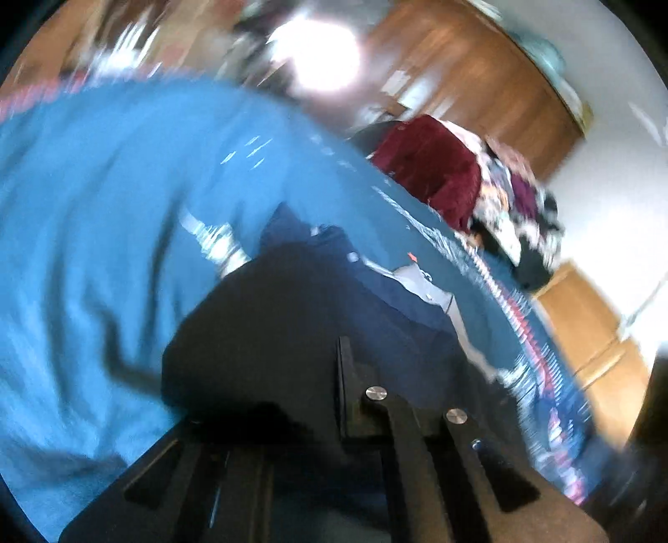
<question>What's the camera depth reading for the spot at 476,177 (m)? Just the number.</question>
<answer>1.29</answer>
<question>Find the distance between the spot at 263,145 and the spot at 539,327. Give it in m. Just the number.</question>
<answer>1.21</answer>
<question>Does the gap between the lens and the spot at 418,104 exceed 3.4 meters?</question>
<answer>no</answer>
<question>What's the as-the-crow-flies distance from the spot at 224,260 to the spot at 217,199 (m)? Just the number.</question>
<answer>0.08</answer>
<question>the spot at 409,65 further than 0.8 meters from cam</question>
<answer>yes</answer>
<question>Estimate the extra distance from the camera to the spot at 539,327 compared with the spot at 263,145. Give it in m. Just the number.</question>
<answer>0.45</answer>
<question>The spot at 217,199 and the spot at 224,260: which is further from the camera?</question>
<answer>spot at 217,199</answer>
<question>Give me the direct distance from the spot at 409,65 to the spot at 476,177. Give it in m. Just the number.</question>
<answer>1.03</answer>
